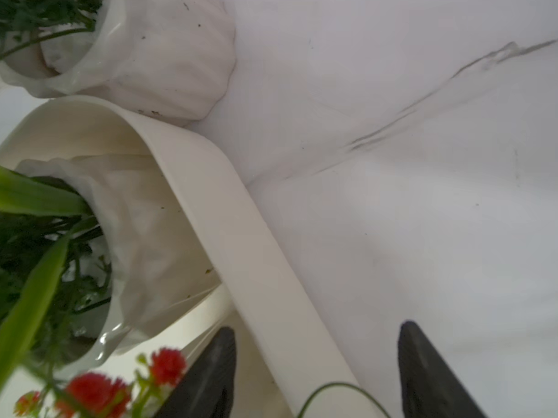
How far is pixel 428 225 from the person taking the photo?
0.157m

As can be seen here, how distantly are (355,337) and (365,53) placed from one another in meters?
0.149

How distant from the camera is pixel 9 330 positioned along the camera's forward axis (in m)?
0.095

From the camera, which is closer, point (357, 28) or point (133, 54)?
point (133, 54)

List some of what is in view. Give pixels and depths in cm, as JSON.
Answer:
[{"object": "potted gypsophila", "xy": [149, 31], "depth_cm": 13.1}]

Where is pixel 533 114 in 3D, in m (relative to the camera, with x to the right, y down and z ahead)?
(0.123, -0.042, 0.132)

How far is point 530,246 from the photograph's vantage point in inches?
5.52

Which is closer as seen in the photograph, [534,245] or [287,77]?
[534,245]

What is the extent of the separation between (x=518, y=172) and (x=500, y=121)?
0.083 ft

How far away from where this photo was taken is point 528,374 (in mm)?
148

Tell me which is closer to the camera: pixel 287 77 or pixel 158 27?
pixel 158 27

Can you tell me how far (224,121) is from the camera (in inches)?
7.57

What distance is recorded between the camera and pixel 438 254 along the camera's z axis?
157 millimetres

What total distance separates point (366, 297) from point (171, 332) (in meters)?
0.130

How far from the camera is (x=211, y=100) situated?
18.7 centimetres

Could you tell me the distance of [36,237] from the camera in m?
0.126

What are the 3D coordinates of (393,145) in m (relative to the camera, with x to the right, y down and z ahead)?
(0.062, -0.033, 0.158)

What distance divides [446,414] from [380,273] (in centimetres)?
11.0
